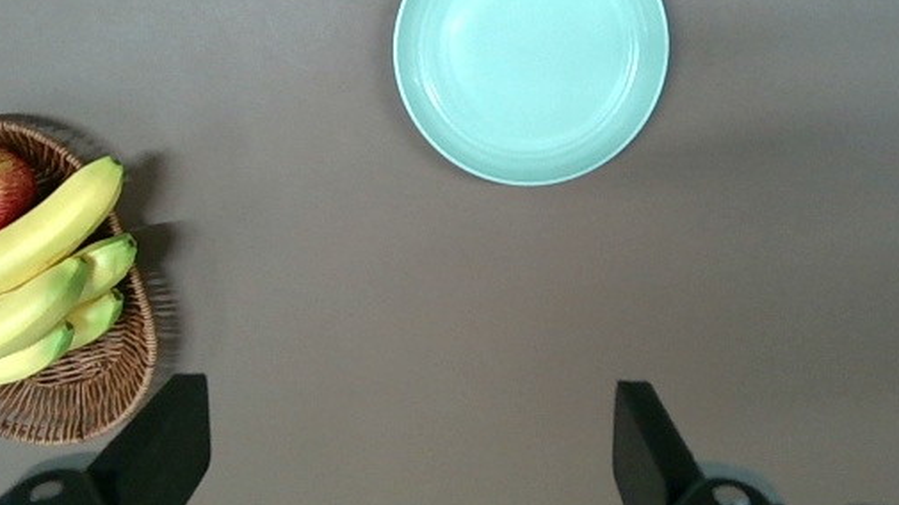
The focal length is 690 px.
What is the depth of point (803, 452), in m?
0.584
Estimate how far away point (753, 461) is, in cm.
58.8
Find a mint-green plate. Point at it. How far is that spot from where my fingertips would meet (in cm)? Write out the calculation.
Where the fingertips would meet: pixel (412, 419), depth ≈ 16.4 cm
Mint-green plate: pixel (531, 25), depth ≈ 51.4 cm
Forward = object depth - fingertip depth = 51.4 - 16.4 = 35.0 cm
Right of the fingertips ≈ 6.6 cm
Down from the fingertips ≈ -16.1 cm
Distance = √(forward² + right² + down²) = √(35.0² + 6.6² + (-16.1)²) = 39.1 cm
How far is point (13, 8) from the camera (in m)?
0.532
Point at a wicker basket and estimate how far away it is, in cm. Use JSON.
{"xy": [97, 386], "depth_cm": 58.2}
